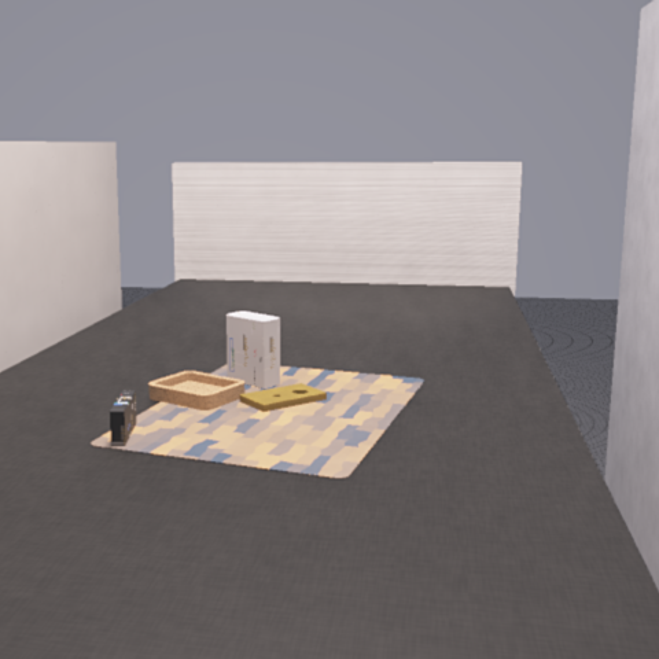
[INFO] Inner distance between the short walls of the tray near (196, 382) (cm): 7.5
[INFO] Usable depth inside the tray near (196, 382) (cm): 1.0
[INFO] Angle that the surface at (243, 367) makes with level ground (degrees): 90
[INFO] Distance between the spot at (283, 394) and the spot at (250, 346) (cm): 8.6
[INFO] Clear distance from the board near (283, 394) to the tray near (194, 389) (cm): 0.6
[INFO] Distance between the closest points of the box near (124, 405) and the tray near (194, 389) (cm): 7.4
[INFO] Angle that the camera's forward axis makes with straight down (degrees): 78
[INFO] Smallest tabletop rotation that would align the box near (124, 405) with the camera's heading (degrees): 4
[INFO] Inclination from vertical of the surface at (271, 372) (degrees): 0
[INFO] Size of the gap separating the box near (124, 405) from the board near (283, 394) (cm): 12.8
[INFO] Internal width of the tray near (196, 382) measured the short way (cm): 6.1
